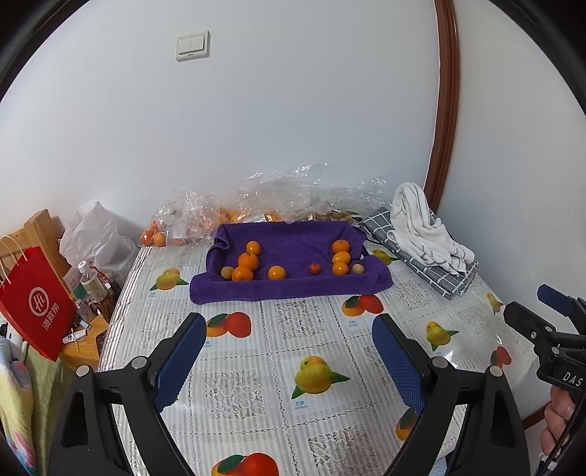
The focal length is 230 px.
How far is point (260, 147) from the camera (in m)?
0.559
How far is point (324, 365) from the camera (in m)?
0.302
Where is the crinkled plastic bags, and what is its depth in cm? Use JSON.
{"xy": [190, 216], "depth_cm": 51.2}
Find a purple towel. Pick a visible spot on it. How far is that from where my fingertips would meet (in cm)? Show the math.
Where the fingertips would meet: pixel (289, 312), depth: about 13.1 cm
Purple towel: pixel (289, 256), depth: about 50.2 cm
Forward = object depth - fingertip depth = 50.2 - 13.1 = 37.1 cm
Right of the fingertips: about -0.1 cm
Down from the fingertips: about -3.0 cm
Distance = sqrt(forward^2 + right^2 + down^2) = sqrt(37.1^2 + (-0.1)^2 + (-3.0)^2) = 37.2 cm
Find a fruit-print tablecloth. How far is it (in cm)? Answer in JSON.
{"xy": [322, 388], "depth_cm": 27.2}
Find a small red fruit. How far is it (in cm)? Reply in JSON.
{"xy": [314, 269], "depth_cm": 45.2}
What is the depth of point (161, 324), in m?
0.340
